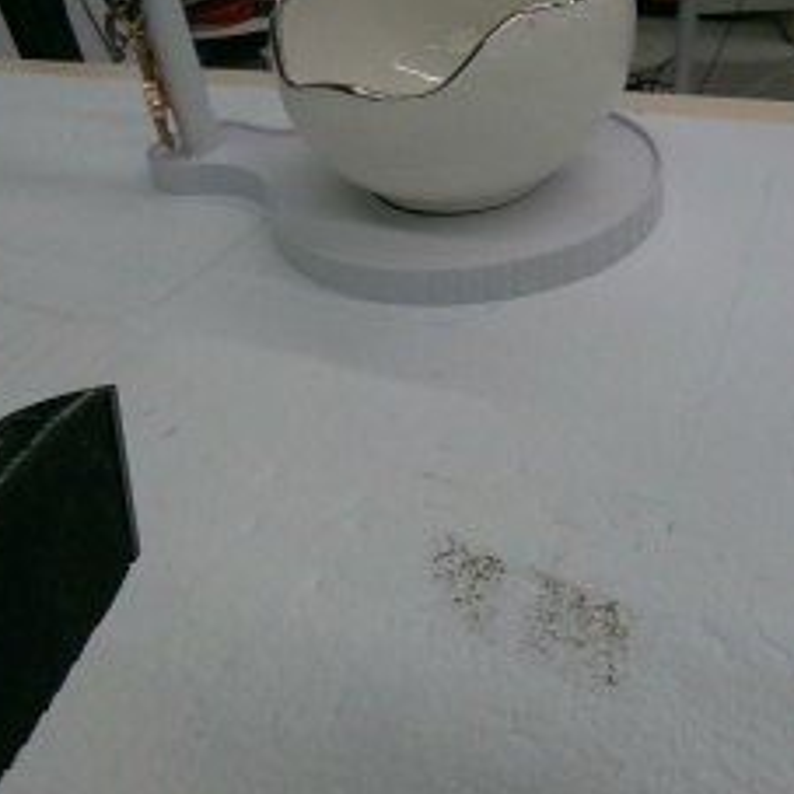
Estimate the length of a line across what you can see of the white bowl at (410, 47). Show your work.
Physical size ≈ 12.0 cm
Edge pixels: (281, 89), (620, 89)
Size in pixels = 620 - 281 = 339 px
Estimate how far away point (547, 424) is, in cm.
22.2
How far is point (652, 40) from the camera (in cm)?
234.1
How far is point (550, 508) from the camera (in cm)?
19.7
